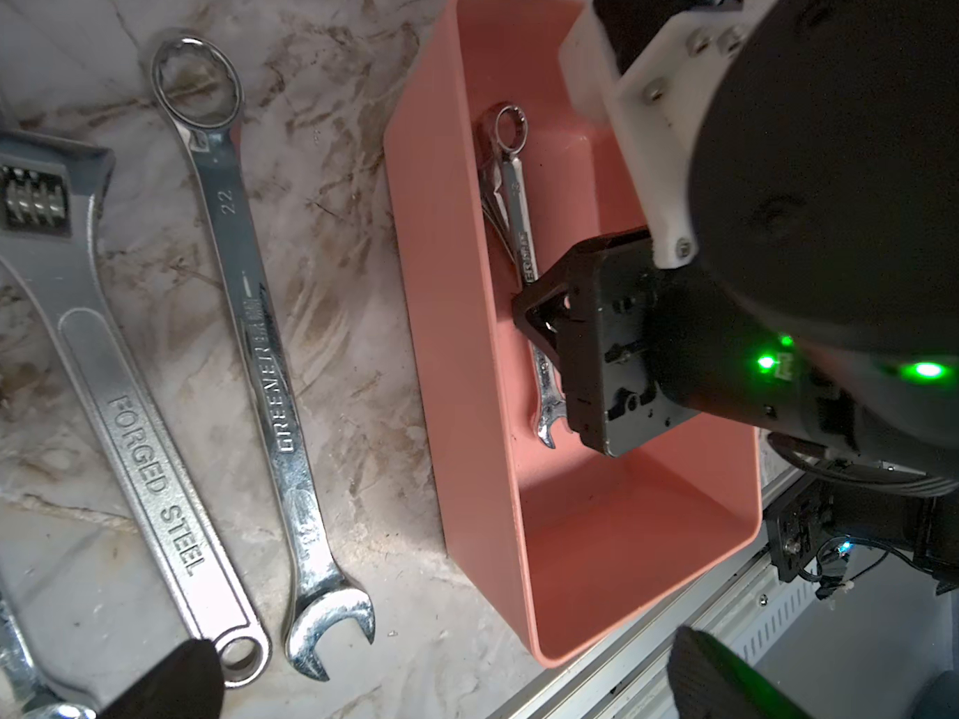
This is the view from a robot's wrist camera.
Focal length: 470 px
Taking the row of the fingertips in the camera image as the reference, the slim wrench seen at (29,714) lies below it.
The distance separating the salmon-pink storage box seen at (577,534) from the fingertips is 19.3 centimetres.
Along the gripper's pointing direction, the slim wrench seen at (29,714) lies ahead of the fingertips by 4.1 centimetres.
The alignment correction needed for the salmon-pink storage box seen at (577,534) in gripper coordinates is 7.6 centimetres right and 10.4 centimetres down.
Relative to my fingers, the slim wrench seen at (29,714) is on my left.
